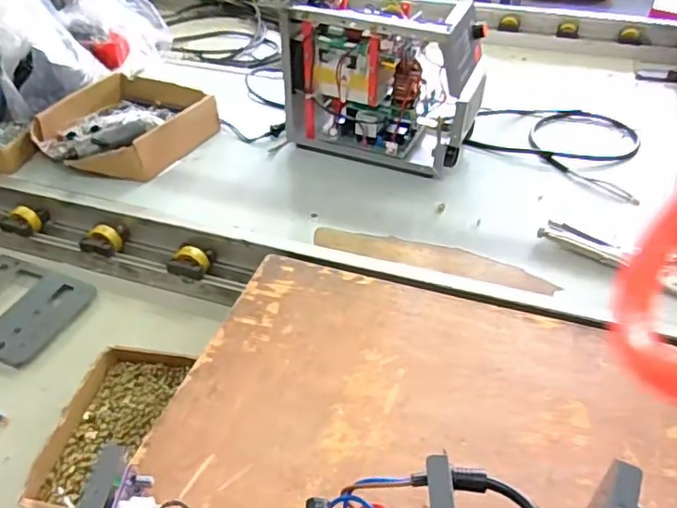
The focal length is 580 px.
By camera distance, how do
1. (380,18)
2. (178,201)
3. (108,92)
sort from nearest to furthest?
(380,18)
(178,201)
(108,92)

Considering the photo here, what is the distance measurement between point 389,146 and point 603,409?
50.8 centimetres

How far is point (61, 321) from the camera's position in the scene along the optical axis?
0.782 metres

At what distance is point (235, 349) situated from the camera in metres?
0.649

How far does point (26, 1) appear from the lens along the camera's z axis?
39.68 inches

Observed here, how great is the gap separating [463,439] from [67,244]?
67.2cm

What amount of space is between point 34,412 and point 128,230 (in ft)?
0.963

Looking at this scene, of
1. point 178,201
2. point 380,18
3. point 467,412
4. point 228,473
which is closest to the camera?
point 228,473

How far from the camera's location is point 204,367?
2.054 feet

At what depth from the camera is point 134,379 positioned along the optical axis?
0.676 metres

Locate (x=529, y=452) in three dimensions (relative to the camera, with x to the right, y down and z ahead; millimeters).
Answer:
(183, 190, 553)

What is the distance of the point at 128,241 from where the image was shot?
86.0 cm

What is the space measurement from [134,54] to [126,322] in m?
0.693

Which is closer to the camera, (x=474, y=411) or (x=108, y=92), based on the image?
(x=474, y=411)

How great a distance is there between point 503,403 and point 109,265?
0.583 meters

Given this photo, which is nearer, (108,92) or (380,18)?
(380,18)

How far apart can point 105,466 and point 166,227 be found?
1.711 feet

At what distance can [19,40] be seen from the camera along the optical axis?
3.335 ft

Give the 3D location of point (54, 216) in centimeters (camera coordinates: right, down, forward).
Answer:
(-44.6, -5.8, 89.7)

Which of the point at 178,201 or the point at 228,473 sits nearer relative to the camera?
the point at 228,473

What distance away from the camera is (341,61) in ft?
2.875

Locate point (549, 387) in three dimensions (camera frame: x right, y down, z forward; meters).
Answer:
(0.226, 0.143, 0.620)

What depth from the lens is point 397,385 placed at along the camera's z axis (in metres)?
0.617
